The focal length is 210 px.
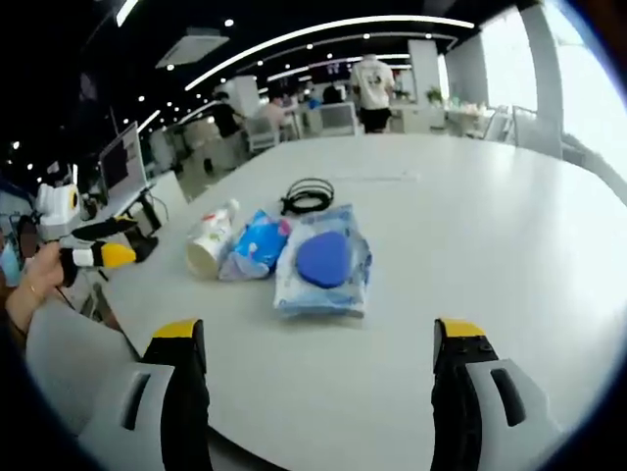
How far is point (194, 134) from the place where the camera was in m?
3.886

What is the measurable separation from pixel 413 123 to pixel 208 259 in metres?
3.085

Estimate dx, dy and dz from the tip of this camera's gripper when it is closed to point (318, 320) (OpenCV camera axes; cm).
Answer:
(-1.0, 4.5, 9.5)

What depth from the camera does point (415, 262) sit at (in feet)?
0.855

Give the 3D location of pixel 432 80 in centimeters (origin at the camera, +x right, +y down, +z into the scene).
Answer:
(291.6, -382.9, 361.7)

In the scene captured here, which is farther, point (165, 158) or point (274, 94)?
point (165, 158)

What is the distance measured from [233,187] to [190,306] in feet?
1.586

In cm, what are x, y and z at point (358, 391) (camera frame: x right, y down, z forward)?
(3.7, 14.6, 14.8)

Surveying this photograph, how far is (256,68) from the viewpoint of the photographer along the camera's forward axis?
4050mm

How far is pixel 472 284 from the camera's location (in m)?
0.206

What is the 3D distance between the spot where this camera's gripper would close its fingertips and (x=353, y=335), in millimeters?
93

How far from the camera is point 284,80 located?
2812mm

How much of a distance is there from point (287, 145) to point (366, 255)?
0.961 m

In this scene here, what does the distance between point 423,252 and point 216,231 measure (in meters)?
0.334

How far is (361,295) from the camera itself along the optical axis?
0.219 m

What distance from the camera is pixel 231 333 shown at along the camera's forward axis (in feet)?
0.728

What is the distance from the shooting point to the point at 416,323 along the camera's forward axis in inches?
7.52

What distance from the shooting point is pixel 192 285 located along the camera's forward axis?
30.4 centimetres

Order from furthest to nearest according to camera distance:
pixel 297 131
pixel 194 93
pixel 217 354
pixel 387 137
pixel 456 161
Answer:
1. pixel 194 93
2. pixel 297 131
3. pixel 387 137
4. pixel 456 161
5. pixel 217 354

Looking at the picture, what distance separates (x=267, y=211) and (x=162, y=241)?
0.328 metres

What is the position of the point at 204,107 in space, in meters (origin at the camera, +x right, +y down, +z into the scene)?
(-2.944, -3.247, 4.116)

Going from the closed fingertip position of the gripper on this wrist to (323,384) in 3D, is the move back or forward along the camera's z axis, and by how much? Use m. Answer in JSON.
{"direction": "forward", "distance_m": 0.032}

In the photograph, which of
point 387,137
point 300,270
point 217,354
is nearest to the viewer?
point 217,354

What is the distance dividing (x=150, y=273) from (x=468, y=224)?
0.656 m

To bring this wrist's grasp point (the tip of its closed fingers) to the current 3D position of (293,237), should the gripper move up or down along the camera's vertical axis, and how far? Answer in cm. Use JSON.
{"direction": "up", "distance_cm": 4.6}

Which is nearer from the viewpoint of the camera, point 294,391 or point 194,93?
point 294,391
